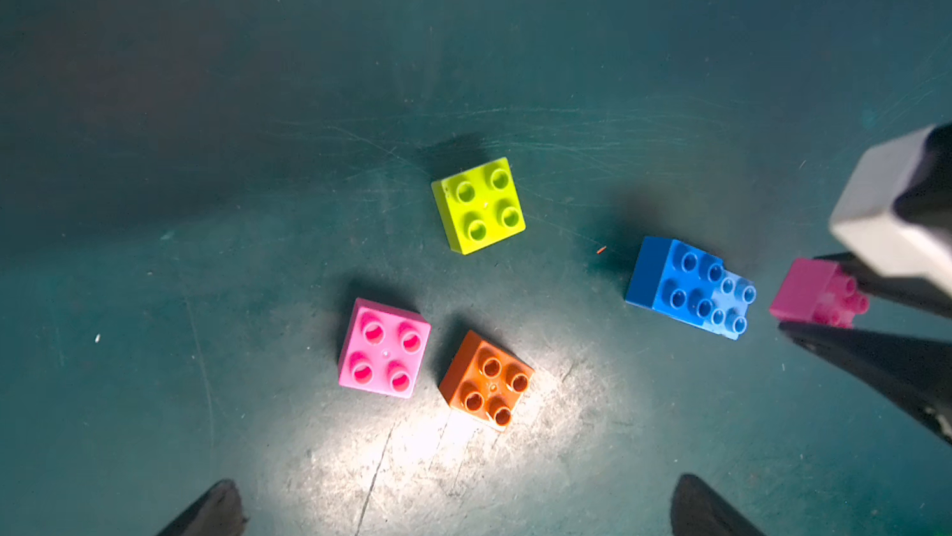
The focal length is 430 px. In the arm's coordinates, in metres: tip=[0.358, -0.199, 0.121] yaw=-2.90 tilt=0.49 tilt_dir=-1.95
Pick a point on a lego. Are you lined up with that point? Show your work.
Lego: at (389, 332)
Spot straight below the gripper: (399, 336)
Gap right in the image ≈ -0.003 m
Gap up in the image ≈ 0.001 m
Image right, in the arm's axes = (cos(yaw), sin(yaw)) = (cos(-2.90), sin(-2.90)) = (-0.971, -0.239)
Image up, in the arm's axes = (-sin(yaw), cos(yaw)) = (0.239, -0.971)
Move = gap right · image right + gap up · image up = -0.003 · (-0.971, -0.239) + 0.001 · (0.239, -0.971) = (0.003, 0.000) m
New position = tip + move = (0.358, -0.199) + (0.003, 0.000) = (0.361, -0.199) m
Distance to move = √(0.003² + 0.000²) = 0.003 m
Lined up (within 0.02 m)? 0.003 < 0.02, so yes
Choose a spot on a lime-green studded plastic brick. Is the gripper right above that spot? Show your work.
Lime-green studded plastic brick: at (474, 197)
Spot straight below the gripper: (399, 336)
Gap right in the image ≈ 0.033 m
Gap up in the image ≈ 0.053 m
Image right, in the arm's axes = (cos(yaw), sin(yaw)) = (cos(-2.90), sin(-2.90)) = (-0.971, -0.239)
Image up, in the arm's axes = (-sin(yaw), cos(yaw)) = (0.239, -0.971)
Move = gap right · image right + gap up · image up = 0.033 · (-0.971, -0.239) + 0.053 · (0.239, -0.971) = (-0.019, -0.059) m
New position = tip + move = (0.358, -0.199) + (-0.019, -0.059) = (0.339, -0.258) m
Distance to move = √((-0.019)² + (-0.059)²) = 0.062 m
Lined up (within 0.02 m)? 0.062 ≥ 0.02, so no
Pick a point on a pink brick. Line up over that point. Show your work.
Pink brick: at (819, 295)
Spot straight below the gripper: (399, 336)
Gap right in the image ≈ 0.196 m
Gap up in the image ≈ 0.007 m
Image right, in the arm's axes = (cos(yaw), sin(yaw)) = (cos(-2.90), sin(-2.90)) = (-0.971, -0.239)
Image up, in the arm's axes = (-sin(yaw), cos(yaw)) = (0.239, -0.971)
Move = gap right · image right + gap up · image up = 0.196 · (-0.971, -0.239) + 0.007 · (0.239, -0.971) = (-0.189, -0.054) m
New position = tip + move = (0.358, -0.199) + (-0.189, -0.054) = (0.169, -0.253) m
Distance to move = √((-0.189)² + (-0.054)²) = 0.197 m
Lined up before the move (within 0.02 m)? 0.197 ≥ 0.02, so no
